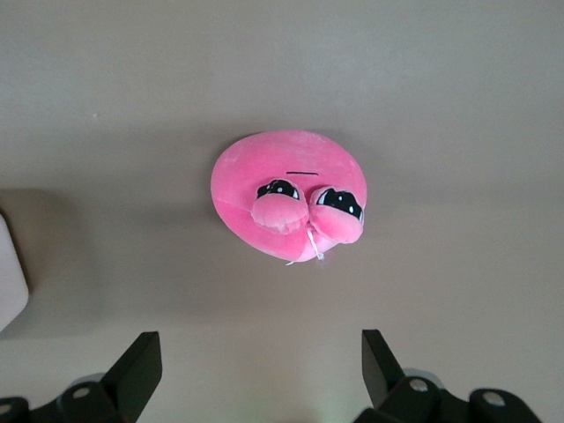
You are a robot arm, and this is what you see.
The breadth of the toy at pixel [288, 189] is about 18.0 centimetres.
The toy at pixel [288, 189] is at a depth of 31.4 centimetres.
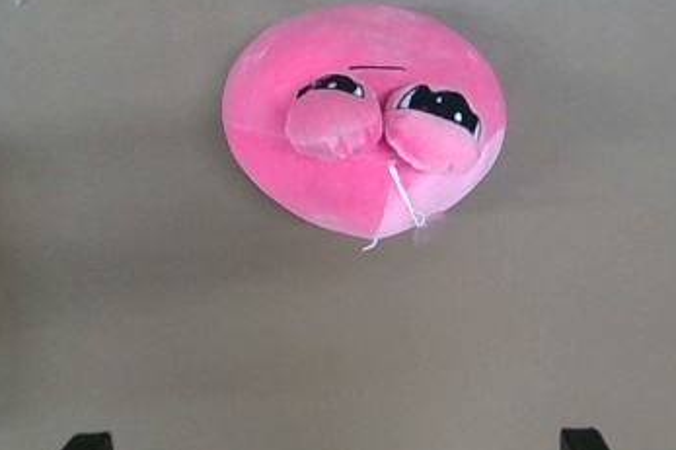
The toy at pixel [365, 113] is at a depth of 38.9 centimetres.
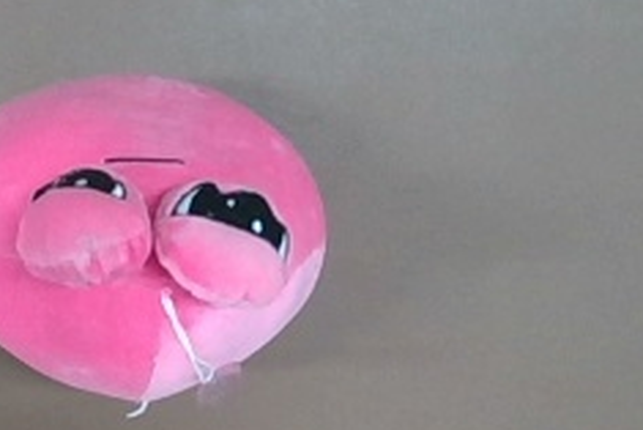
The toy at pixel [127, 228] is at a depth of 39.2 centimetres.
